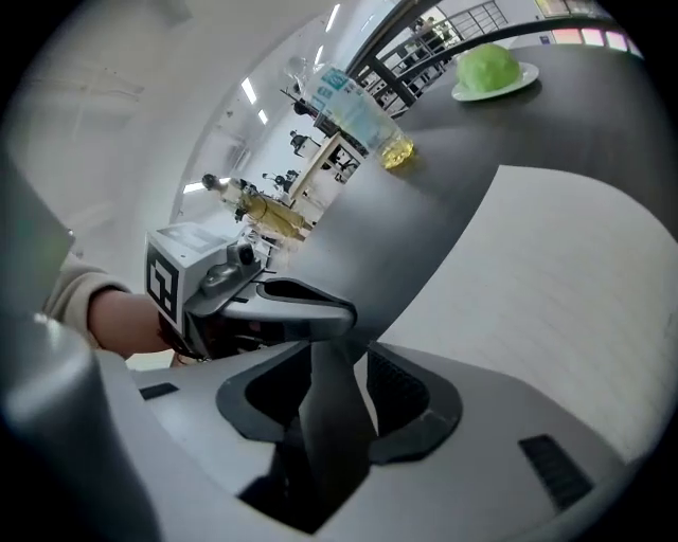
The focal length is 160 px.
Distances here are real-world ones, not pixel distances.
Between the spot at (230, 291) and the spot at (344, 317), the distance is 101 millimetres.
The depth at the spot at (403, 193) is 205 millimetres.
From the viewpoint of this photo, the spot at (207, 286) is 113 millimetres away.
